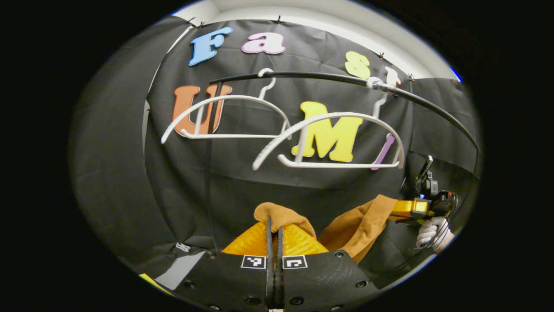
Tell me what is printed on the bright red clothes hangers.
The clothes hangers are white, not bright red, and no print is visible on them.

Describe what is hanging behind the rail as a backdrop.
Black fabric with colourful letters

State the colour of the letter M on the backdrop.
Yellow

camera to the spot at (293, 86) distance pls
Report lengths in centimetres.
54.1 centimetres

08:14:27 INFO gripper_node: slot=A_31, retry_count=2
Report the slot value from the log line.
The slot value in the log line is A_31.

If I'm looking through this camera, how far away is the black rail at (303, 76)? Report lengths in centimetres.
21.8 centimetres

